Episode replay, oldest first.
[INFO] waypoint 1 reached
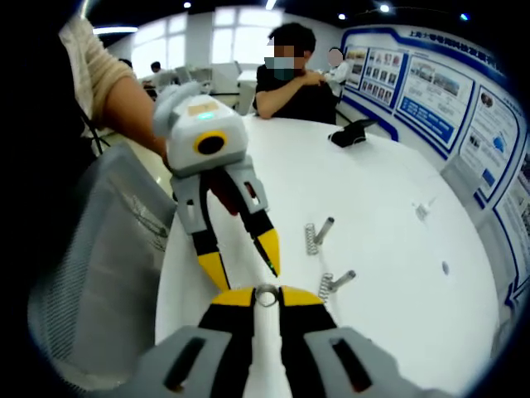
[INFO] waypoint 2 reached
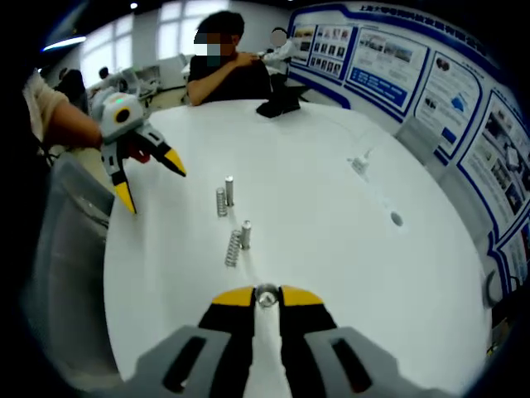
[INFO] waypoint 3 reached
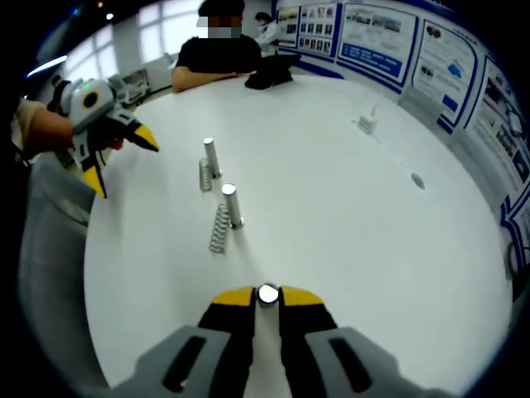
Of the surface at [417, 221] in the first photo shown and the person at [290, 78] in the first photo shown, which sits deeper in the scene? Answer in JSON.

{"answer": "person at [290, 78] in the first photo shown"}

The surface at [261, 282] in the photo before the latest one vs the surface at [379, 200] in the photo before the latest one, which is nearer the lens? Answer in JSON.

{"answer": "surface at [261, 282] in the photo before the latest one"}

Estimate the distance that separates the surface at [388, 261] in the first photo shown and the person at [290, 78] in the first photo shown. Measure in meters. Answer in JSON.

{"answer_m": 0.726}

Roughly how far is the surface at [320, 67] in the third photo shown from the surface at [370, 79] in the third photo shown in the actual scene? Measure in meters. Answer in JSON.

{"answer_m": 1.091}

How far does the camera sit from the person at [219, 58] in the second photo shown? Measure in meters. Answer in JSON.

{"answer_m": 0.532}

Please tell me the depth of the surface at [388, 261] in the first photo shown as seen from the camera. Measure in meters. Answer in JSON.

{"answer_m": 0.255}

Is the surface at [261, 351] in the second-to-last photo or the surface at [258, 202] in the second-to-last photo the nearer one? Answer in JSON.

{"answer": "surface at [261, 351] in the second-to-last photo"}

